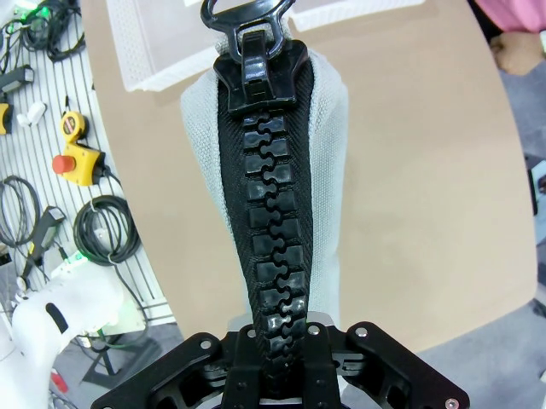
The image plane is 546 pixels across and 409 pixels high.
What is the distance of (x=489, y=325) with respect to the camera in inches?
51.36

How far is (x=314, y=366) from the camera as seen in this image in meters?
0.083

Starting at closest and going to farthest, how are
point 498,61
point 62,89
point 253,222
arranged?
point 253,222, point 498,61, point 62,89

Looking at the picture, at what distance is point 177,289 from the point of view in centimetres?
45.2

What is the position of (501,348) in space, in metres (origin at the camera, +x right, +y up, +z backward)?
(1.310, -0.794, -1.312)

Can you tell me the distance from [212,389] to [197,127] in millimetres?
94

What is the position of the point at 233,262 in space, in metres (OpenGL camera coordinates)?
(-0.057, -0.075, -0.434)

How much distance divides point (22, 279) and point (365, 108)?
91.9 cm

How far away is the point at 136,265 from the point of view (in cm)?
59.5

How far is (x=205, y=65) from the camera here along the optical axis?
368 mm

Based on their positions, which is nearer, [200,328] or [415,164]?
[415,164]

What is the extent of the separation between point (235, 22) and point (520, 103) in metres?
1.666

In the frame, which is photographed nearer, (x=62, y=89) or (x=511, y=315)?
(x=62, y=89)

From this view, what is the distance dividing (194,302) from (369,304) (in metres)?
0.262

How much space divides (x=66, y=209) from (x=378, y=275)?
66.0 centimetres

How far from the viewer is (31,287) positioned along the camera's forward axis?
2.156ft

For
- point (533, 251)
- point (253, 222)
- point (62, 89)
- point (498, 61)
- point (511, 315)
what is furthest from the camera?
point (511, 315)

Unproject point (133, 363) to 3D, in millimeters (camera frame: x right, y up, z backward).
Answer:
(-791, -866, -1481)

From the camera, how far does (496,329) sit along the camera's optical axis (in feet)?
4.269

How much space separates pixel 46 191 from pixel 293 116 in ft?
2.486

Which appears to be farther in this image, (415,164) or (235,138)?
(415,164)

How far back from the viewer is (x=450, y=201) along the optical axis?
38.3 centimetres

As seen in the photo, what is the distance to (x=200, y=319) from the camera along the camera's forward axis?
0.456 m
